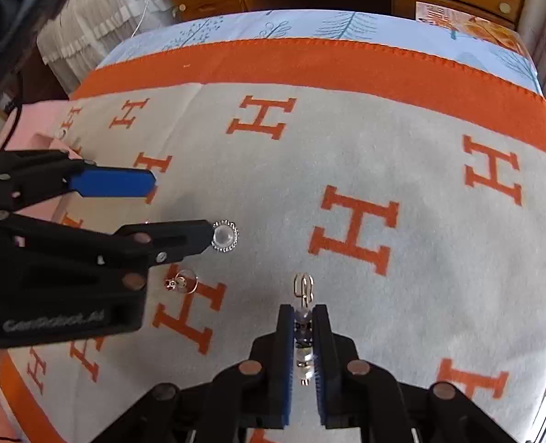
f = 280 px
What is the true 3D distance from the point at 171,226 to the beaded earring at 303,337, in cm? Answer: Roughly 7.5 cm.
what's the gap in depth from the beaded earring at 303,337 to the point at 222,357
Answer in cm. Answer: Something like 3.7 cm.
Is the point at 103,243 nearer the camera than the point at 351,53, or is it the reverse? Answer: The point at 103,243, by the look of it.
